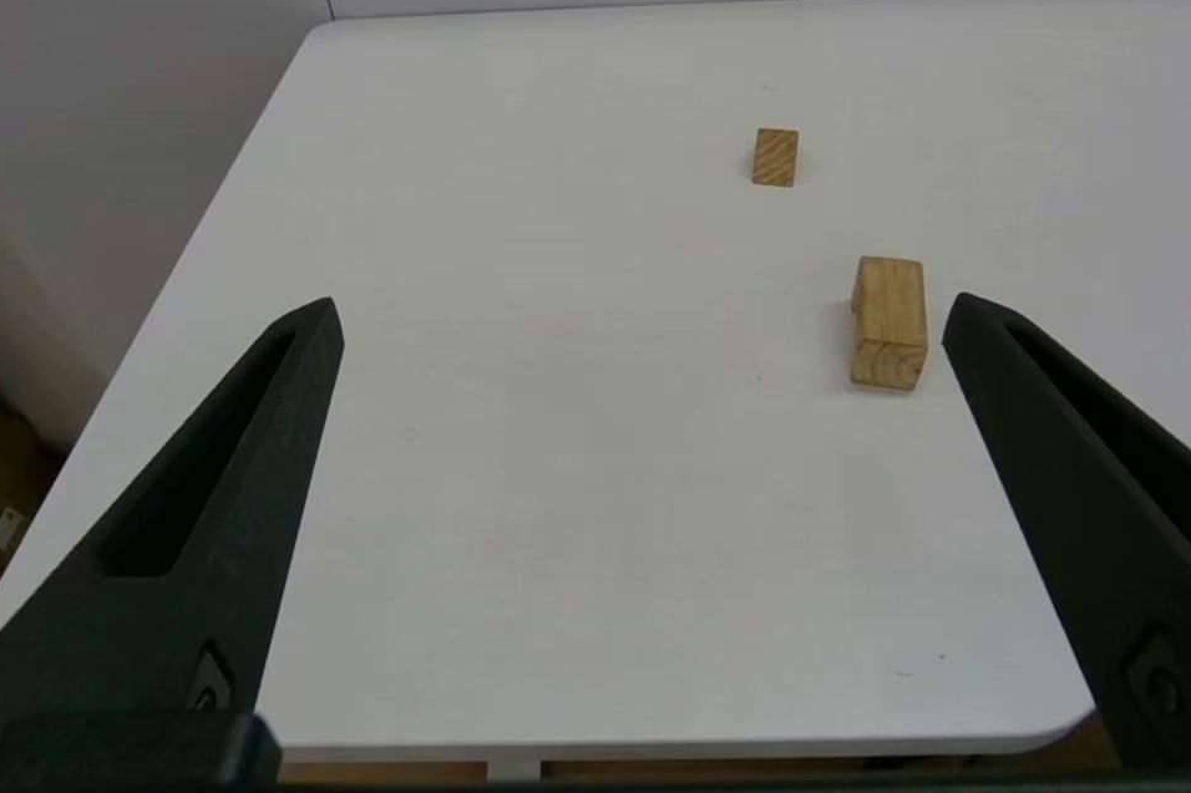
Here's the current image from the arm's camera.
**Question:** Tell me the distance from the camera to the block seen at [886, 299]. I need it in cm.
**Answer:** approx. 37.6 cm

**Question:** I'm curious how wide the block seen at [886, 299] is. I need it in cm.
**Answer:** approx. 3.2 cm

